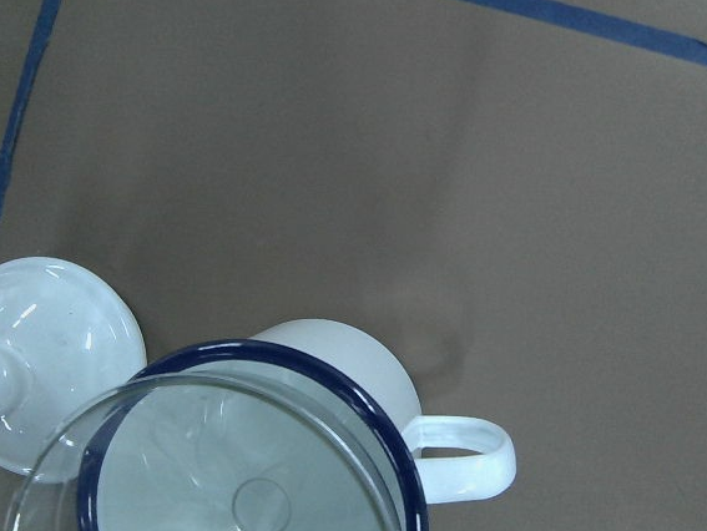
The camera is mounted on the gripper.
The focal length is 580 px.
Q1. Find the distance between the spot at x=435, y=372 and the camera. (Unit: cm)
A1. About 26.2 cm

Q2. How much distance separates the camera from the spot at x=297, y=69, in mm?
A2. About 269 mm

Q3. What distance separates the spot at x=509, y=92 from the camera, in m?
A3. About 0.254 m

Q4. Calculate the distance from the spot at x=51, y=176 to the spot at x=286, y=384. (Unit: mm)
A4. About 191 mm

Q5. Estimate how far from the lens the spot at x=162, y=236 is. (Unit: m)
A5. About 0.281 m

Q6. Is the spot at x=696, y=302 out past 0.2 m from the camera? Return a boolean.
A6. True

